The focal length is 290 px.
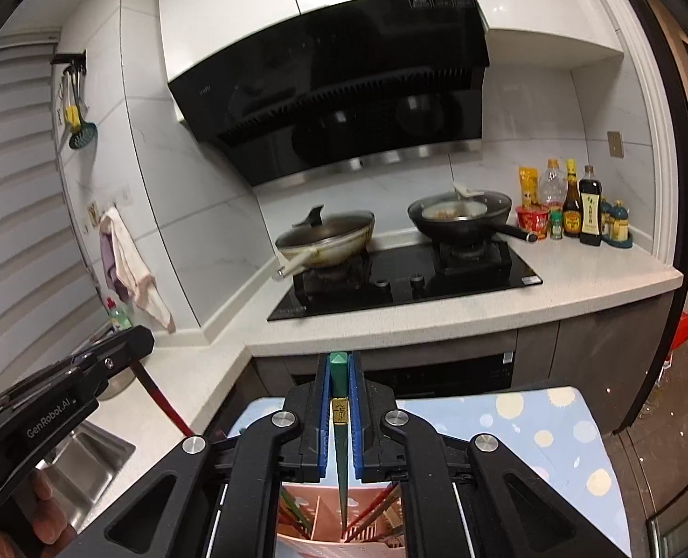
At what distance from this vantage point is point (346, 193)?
110.8 centimetres

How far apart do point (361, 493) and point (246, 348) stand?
55.2 cm

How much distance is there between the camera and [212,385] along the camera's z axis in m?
0.578

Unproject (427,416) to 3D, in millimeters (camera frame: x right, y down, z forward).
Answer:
(145, 234, 440)

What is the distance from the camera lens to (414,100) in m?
0.769

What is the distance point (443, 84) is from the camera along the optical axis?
0.684 metres

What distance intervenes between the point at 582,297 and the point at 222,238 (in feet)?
3.506

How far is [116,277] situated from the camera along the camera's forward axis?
66.0 centimetres

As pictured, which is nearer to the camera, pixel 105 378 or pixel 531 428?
pixel 105 378

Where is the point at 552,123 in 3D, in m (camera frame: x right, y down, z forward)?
(0.839, -0.639, 0.807)

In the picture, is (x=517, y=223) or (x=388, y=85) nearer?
(x=388, y=85)

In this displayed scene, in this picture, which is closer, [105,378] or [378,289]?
[105,378]

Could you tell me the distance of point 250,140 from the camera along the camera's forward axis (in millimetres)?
893

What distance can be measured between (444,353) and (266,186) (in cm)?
89.1

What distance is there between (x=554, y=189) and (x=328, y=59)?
0.897 meters

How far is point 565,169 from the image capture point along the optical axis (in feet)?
2.658

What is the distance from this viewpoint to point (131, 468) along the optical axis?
35.5 cm

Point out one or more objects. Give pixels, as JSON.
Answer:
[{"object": "green chopstick", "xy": [340, 445]}]
